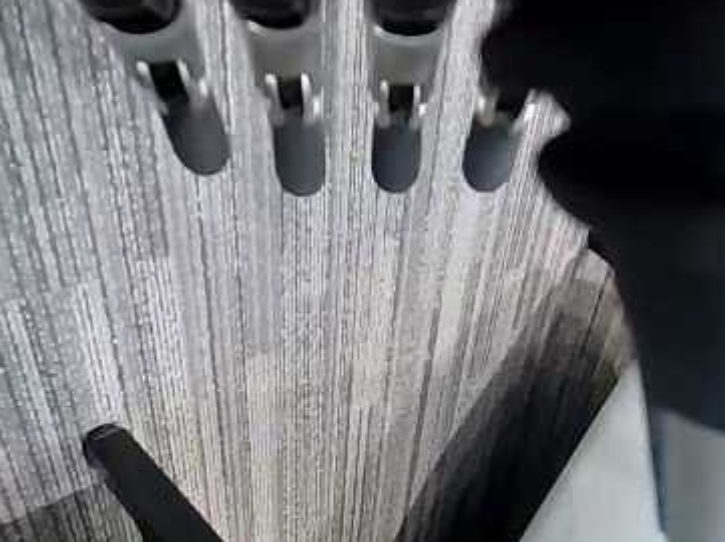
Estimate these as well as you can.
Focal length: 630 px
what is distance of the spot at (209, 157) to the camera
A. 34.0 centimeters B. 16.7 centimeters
B
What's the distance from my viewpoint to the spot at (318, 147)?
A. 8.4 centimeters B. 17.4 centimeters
B
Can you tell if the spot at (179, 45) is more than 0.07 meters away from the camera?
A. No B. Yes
B
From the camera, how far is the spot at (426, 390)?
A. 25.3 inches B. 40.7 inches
A
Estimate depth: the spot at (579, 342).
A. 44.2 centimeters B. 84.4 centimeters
B
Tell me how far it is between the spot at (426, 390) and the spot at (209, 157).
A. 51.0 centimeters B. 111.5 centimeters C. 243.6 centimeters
A
